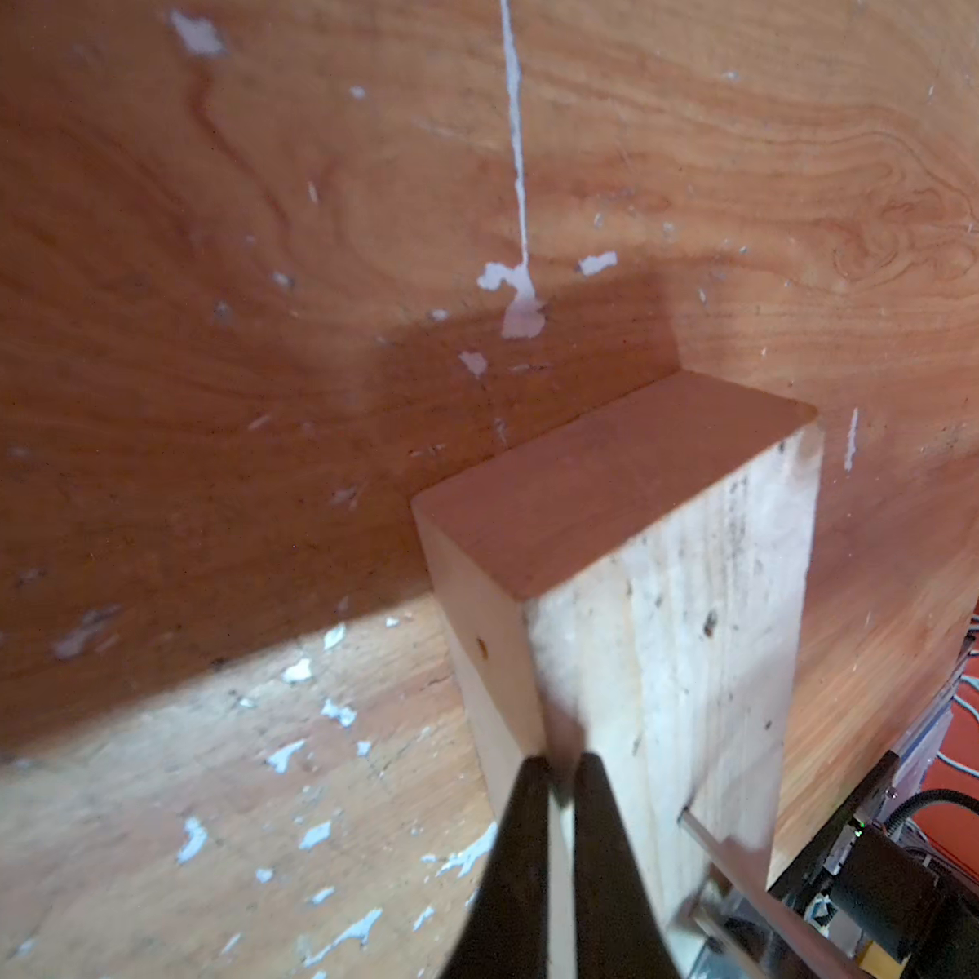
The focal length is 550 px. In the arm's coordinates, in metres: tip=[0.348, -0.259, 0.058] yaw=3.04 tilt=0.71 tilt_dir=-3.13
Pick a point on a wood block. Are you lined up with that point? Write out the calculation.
Wood block: at (615, 548)
Going straight down, the gripper lands at: (490, 706)
Gap right in the image ≈ 0.010 m
Gap up in the image ≈ 0.040 m
Image right, in the arm's axes = (cos(yaw), sin(yaw)) = (cos(3.04), sin(3.04)) = (-0.995, 0.101)
Image up, in the arm's axes = (-sin(yaw), cos(yaw)) = (-0.101, -0.995)
Move = gap right × image right + gap up × image up = 0.010 × (-0.995, 0.101) + 0.040 × (-0.101, -0.995) = (-0.014, -0.039) m
Target = tip + move = (0.348, -0.259) + (-0.014, -0.039) = (0.334, -0.298) m
Length of the move = √((-0.014)² + (-0.039)²) = 0.041 m
Lined up (within 0.02 m)? 0.041 ≥ 0.02, so no
